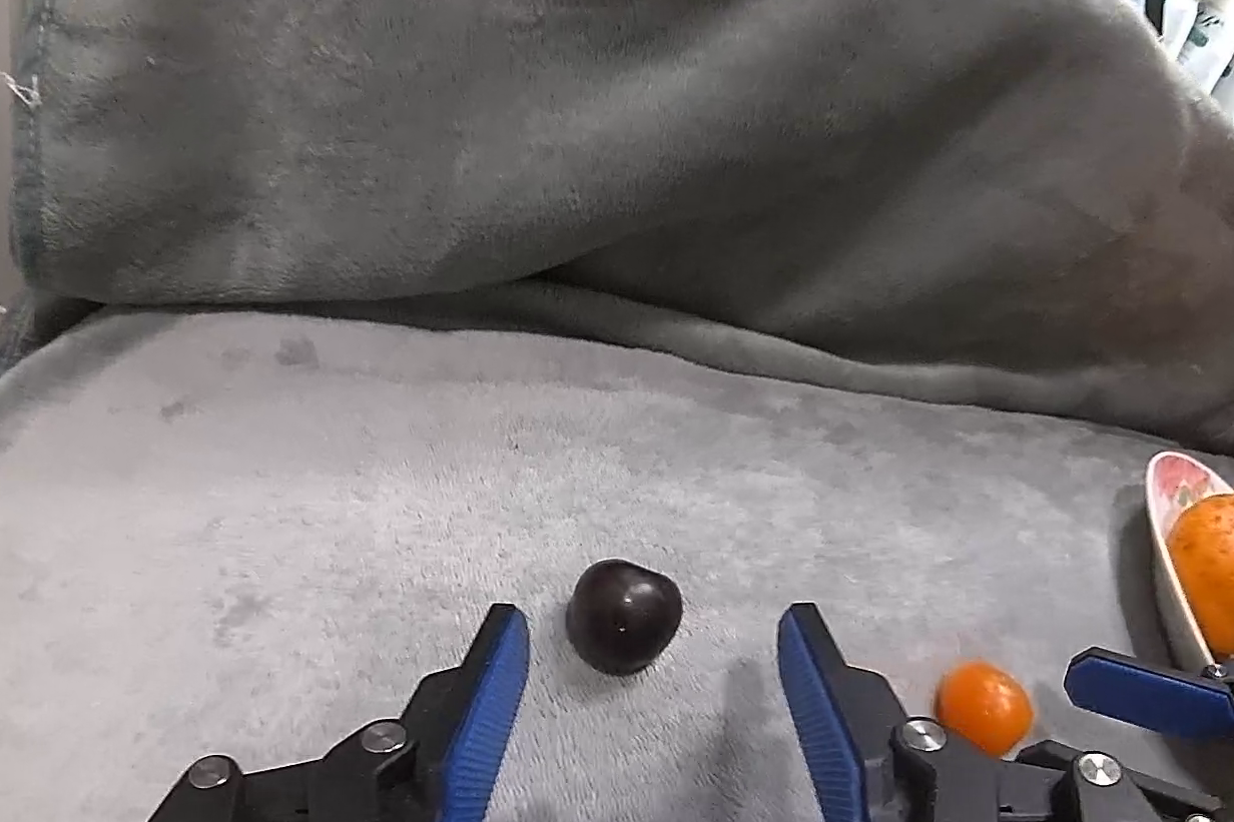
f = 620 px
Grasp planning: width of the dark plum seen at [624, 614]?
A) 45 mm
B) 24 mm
B) 24 mm
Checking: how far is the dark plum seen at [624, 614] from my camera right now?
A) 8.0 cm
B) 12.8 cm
B) 12.8 cm
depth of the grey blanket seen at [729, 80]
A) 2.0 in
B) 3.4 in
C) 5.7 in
C) 5.7 in
